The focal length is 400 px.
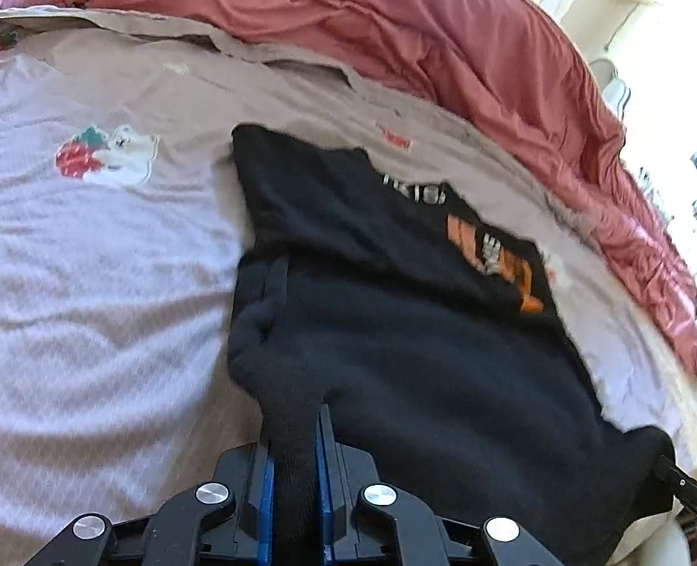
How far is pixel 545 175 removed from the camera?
76.2 cm

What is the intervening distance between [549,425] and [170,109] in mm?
468

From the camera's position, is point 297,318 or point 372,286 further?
point 372,286

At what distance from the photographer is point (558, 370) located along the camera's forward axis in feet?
1.24

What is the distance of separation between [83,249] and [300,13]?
56.9 centimetres

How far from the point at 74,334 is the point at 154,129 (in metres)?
0.23

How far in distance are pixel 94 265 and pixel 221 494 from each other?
188 mm

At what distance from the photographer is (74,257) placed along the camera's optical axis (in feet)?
0.65

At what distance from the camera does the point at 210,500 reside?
6.9cm

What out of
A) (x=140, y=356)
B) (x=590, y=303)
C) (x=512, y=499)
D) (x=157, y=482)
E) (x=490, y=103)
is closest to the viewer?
(x=157, y=482)

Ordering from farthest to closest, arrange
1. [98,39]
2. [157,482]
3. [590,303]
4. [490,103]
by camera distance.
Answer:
[490,103]
[590,303]
[98,39]
[157,482]

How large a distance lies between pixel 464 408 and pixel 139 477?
0.21m

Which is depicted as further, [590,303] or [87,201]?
[590,303]

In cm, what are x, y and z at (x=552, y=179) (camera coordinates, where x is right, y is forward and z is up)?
(44.7, 76.4, 23.2)

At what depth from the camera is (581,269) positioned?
60.5cm

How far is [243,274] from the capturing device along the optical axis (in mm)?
242

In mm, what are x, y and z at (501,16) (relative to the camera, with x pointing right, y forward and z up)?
(327, 627, 541)

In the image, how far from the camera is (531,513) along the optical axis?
218 mm

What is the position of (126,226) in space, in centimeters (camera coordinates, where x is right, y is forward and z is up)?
(-14.6, 23.5, 4.2)

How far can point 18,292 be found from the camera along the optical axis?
0.16 metres

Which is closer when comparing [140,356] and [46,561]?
[46,561]

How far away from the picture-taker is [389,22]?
0.61 metres

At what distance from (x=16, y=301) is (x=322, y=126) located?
1.242 ft
